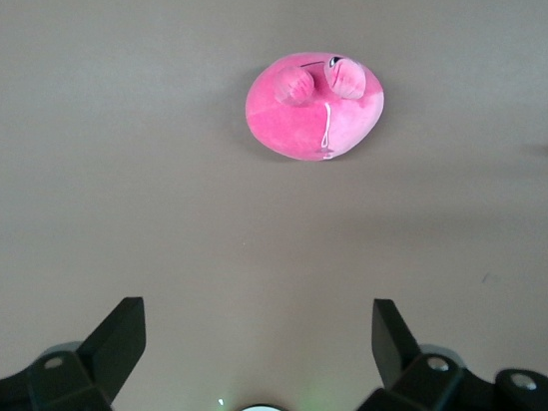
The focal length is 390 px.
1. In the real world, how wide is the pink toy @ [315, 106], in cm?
about 18.8cm
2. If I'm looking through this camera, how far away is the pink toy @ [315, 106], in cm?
about 48.1cm
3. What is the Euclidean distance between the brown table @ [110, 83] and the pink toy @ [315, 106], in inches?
about 14.1in
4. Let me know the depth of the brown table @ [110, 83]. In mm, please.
about 625mm
